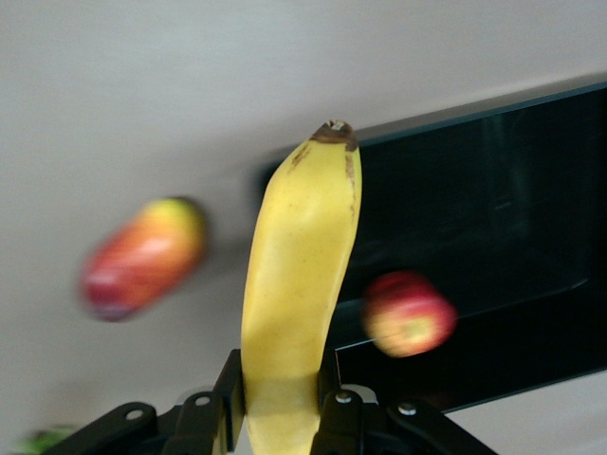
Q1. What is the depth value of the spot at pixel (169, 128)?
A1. 30 cm

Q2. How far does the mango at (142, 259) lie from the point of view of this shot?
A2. 28 cm

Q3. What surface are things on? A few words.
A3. A plain, pale grey-white surface

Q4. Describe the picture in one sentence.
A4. A black gripper holds a yellow banana above a pale surface, with a blurry red and yellow mango-like fruit on the left and a red apple in a black box on the right.

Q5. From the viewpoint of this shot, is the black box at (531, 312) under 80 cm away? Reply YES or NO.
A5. YES

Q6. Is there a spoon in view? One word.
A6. No

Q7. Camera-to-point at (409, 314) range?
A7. 31 cm

